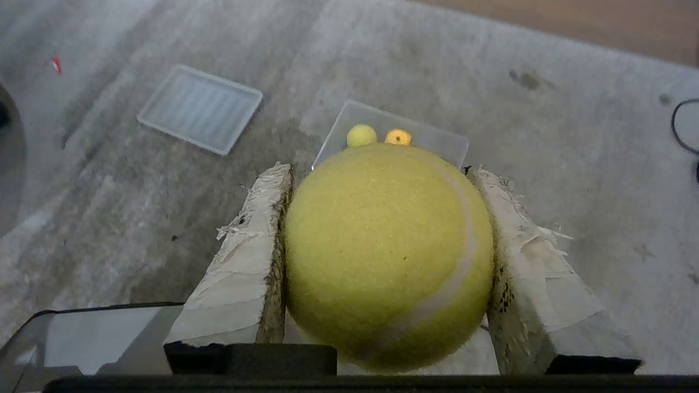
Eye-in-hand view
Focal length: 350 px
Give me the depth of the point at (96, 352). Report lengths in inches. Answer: Roughly 16.9 inches from the viewpoint.
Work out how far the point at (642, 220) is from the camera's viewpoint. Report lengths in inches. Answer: It's about 26.4 inches away.
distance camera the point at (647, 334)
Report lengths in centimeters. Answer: The point at (647, 334) sits about 60.5 centimeters away.
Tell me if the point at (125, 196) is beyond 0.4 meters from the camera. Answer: yes
